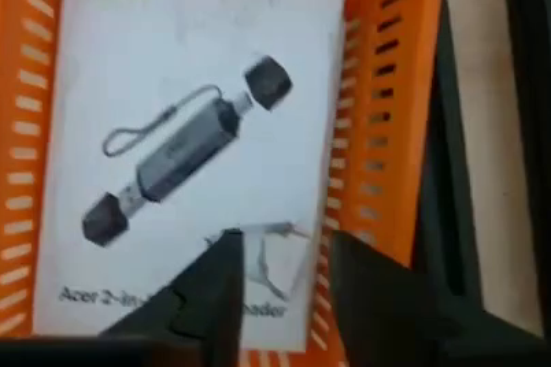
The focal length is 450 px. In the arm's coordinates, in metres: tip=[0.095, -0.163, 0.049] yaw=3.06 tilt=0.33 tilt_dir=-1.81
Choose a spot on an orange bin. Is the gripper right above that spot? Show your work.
Orange bin: pixel (7, 129)
Going straight down, the gripper lands at: (267, 224)
Gap right in the picture ≈ -0.073 m
Gap up in the picture ≈ 0.029 m
Picture right, in the arm's axes = (cos(yaw), sin(yaw)) = (cos(3.06), sin(3.06)) = (-0.997, 0.082)
Picture up, in the arm's axes = (-sin(yaw), cos(yaw)) = (-0.082, -0.997)
Move = gap right × picture right + gap up × picture up = -0.073 × (-0.997, 0.082) + 0.029 × (-0.082, -0.997) = (0.070, -0.035) m
Target = tip + move = (0.095, -0.163) + (0.070, -0.035) = (0.165, -0.198) m
Length of the move = √(0.070² + (-0.035)²) = 0.078 m
Lined up (within 0.02 m)? 0.078 ≥ 0.02, so no
